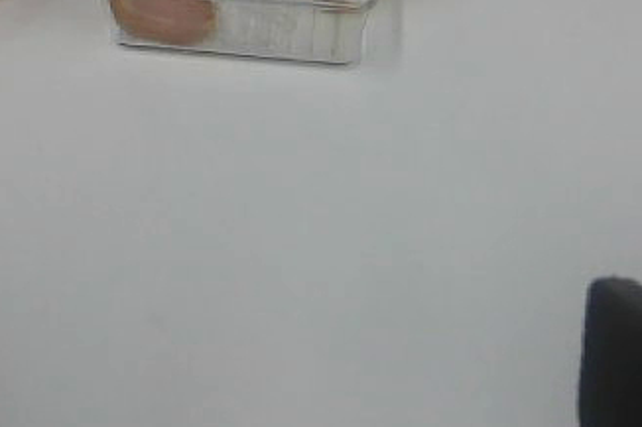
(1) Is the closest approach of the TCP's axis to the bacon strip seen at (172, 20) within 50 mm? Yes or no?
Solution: No.
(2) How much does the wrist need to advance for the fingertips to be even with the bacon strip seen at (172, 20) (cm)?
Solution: 34.6
